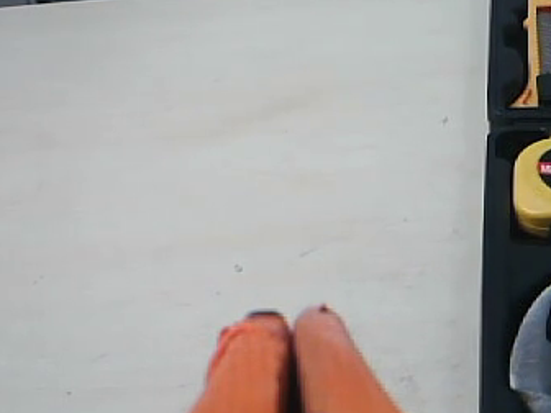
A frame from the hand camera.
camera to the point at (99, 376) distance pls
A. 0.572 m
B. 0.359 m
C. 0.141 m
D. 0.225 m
B
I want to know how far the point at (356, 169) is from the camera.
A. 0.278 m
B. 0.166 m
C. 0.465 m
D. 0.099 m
C
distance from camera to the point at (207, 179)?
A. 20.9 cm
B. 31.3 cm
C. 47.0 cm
C
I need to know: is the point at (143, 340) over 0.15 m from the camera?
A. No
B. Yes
B
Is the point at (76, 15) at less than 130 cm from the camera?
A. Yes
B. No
A
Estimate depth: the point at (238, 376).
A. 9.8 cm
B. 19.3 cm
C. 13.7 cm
A
